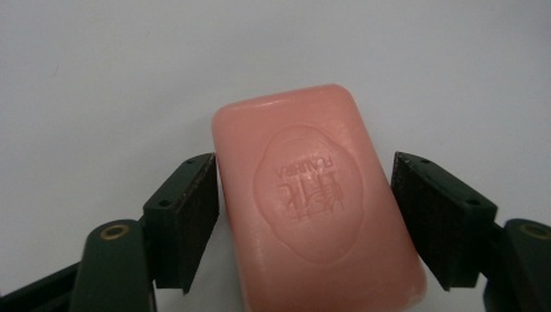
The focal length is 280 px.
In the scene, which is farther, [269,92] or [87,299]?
[269,92]

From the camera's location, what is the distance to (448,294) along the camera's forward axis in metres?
0.10

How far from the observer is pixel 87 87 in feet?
0.44

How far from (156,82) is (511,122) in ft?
0.54

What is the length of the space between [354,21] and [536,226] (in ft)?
0.41

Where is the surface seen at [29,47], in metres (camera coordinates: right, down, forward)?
(-0.125, -0.055, 0.142)

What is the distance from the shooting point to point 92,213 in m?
0.11

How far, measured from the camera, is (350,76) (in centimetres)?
13.6

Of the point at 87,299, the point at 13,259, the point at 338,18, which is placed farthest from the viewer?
the point at 338,18

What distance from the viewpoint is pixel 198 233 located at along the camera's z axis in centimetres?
7.7

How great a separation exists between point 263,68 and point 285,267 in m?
0.10

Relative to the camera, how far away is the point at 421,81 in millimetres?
134

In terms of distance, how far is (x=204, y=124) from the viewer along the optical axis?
126 millimetres

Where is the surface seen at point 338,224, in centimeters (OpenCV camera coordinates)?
(1.8, 2.0, 8.2)

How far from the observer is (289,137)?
0.302 ft

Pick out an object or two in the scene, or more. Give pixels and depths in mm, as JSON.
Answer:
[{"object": "pink soap", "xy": [315, 195], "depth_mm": 85}]

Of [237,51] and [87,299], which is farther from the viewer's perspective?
[237,51]

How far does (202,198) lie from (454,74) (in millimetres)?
132
